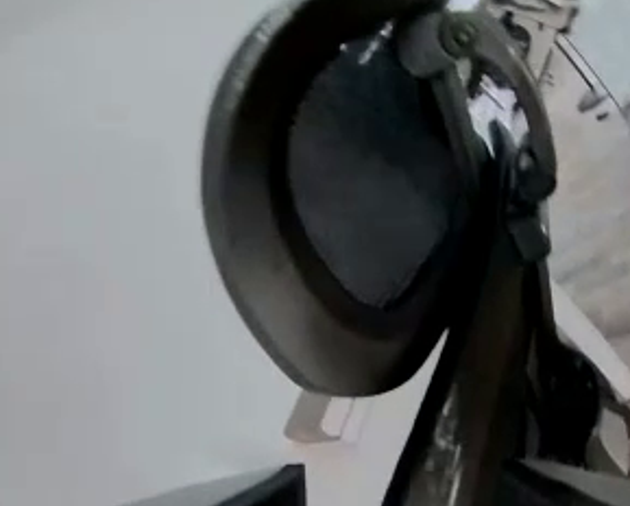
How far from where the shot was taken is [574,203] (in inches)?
60.63

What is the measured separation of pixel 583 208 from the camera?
1450mm

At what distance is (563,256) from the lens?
138.7 centimetres

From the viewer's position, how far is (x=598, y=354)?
639mm

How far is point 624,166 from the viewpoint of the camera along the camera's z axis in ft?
4.290

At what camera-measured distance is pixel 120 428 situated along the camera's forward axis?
29.87 inches

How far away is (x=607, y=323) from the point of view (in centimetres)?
91.8

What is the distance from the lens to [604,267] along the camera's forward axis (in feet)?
3.559
